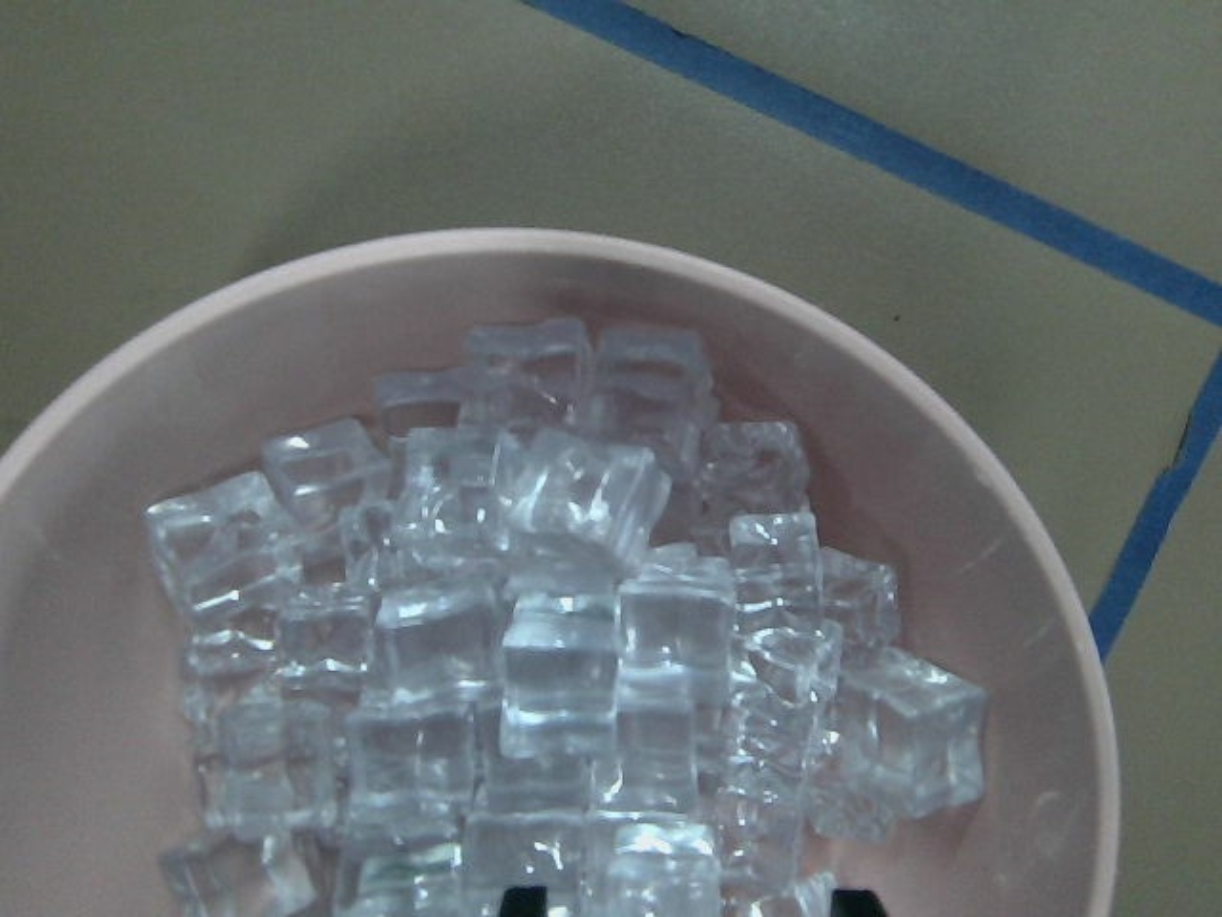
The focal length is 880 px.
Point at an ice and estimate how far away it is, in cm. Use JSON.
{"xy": [325, 469], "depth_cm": 18.8}
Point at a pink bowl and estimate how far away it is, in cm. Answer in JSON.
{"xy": [277, 352], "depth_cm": 15.3}
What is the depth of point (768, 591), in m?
0.181
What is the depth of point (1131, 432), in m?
0.240
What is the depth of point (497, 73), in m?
0.223
